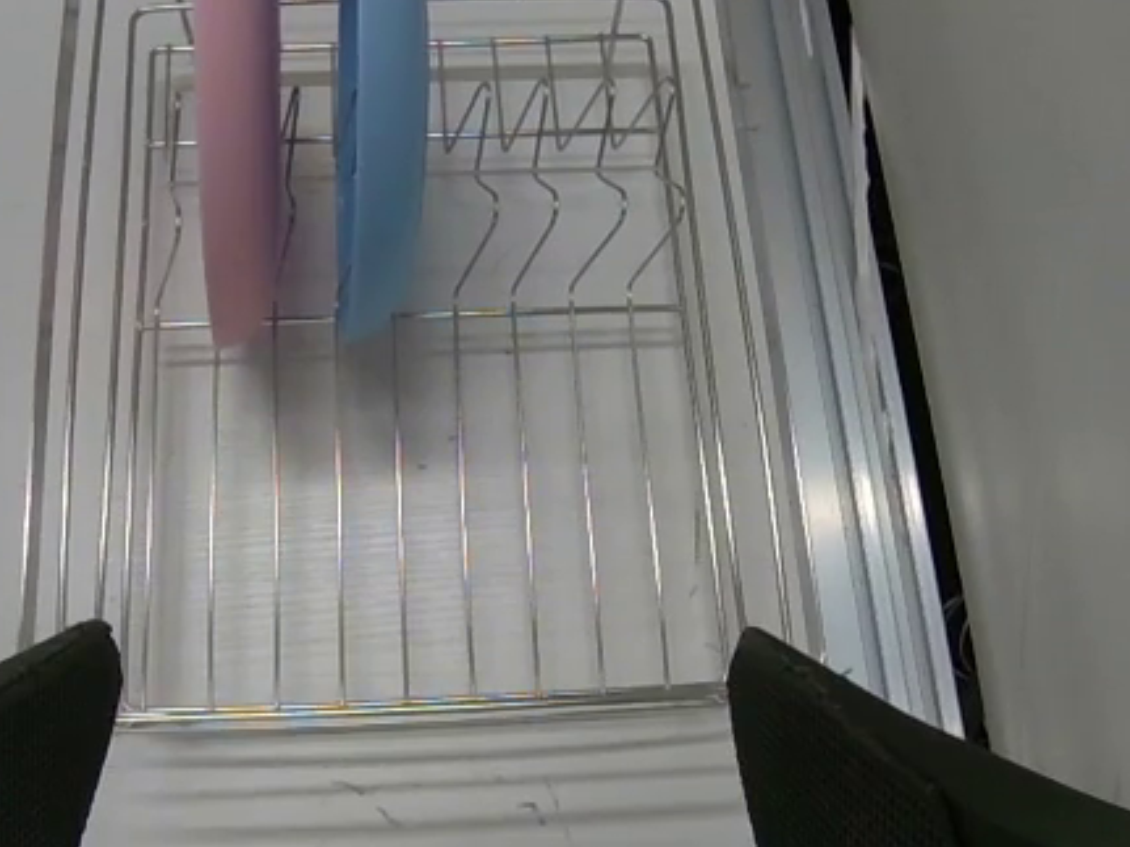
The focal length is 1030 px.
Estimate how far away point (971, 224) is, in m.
0.533
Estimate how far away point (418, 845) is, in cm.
47.4
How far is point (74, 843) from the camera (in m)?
0.132
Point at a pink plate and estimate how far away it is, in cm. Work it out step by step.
Position in the image: (234, 17)
Edge pixels: (198, 117), (280, 115)
Span in pixels = √((280 - 198)² + (117 - 115)²) = 82 px
True span ≈ 2.8 cm
Distance = focal length · true span / span in pixels = 1030 · 2.8 / 82 = 35.2 cm
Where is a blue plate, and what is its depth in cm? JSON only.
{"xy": [378, 82], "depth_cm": 35.3}
